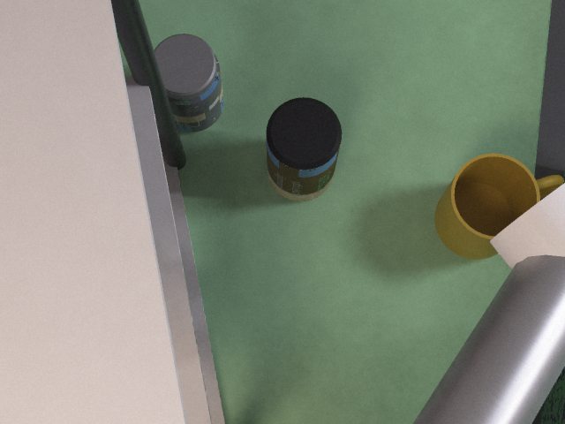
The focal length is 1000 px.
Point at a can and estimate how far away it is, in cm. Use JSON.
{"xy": [302, 148], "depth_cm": 86.4}
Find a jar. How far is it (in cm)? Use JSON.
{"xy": [191, 81], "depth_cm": 89.4}
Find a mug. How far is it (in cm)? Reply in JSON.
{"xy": [487, 202], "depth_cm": 97.6}
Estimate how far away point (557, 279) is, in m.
0.532
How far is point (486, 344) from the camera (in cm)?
51.4
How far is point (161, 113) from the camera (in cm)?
82.2
